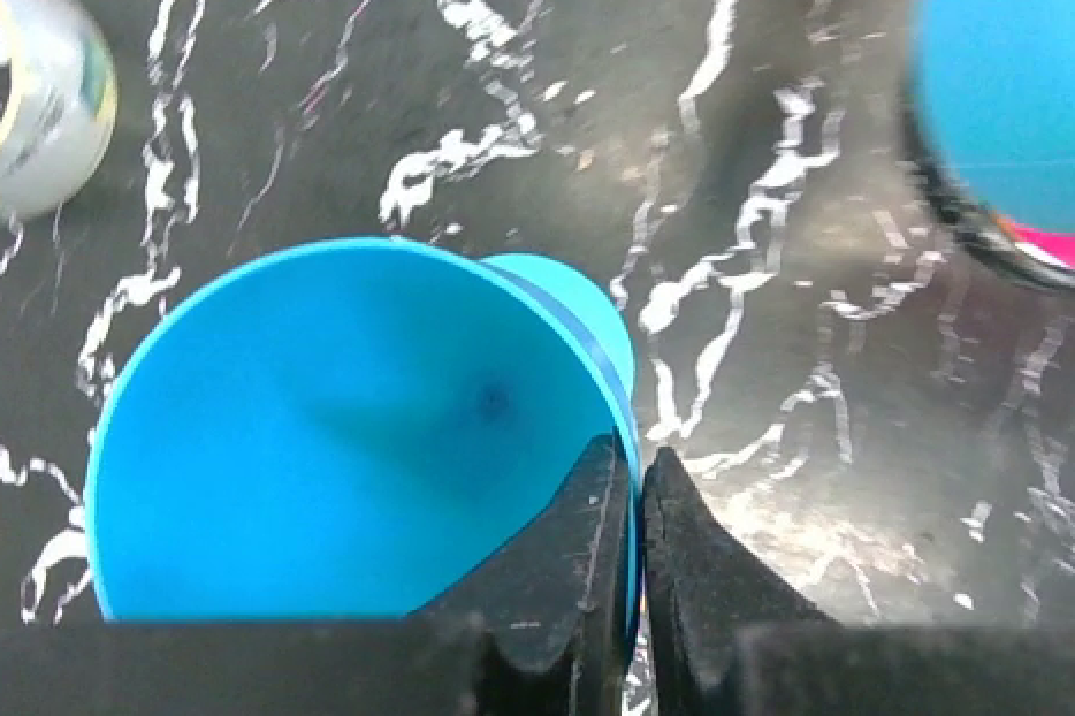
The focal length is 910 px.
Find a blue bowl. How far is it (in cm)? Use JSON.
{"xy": [355, 413], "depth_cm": 17.1}
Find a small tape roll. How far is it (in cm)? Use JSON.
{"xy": [44, 148], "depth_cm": 29.6}
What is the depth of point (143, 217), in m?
0.332
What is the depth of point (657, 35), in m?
0.344
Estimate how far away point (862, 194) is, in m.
0.357
